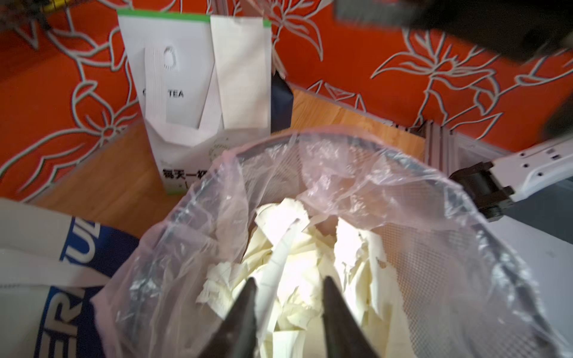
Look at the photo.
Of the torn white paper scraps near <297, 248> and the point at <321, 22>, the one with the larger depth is the point at <321, 22>.
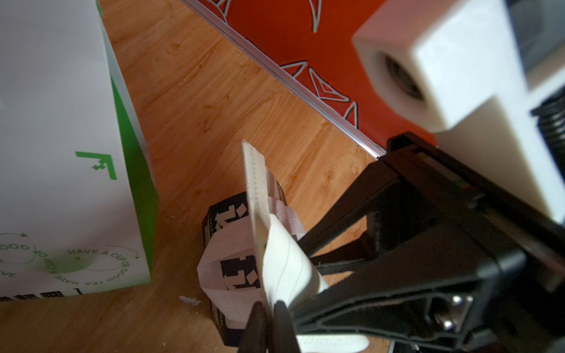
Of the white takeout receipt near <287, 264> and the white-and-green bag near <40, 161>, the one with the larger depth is the white-and-green bag.
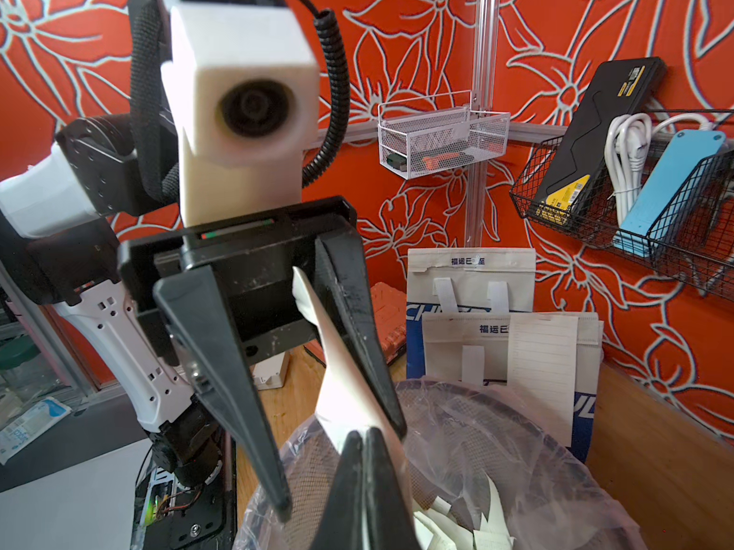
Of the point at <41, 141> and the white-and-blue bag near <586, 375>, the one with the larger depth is the point at <41, 141>.
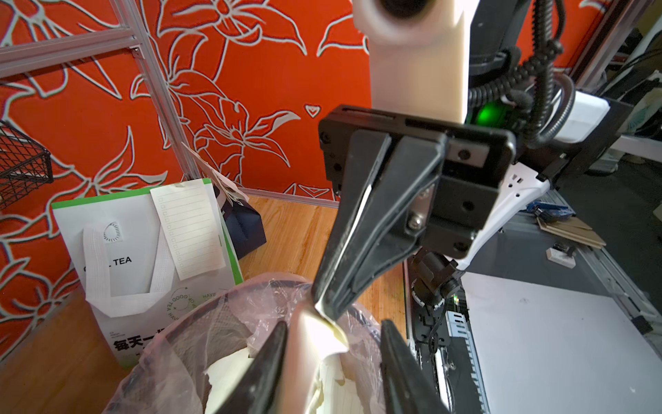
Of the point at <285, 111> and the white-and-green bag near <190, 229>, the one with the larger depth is the point at <285, 111>.
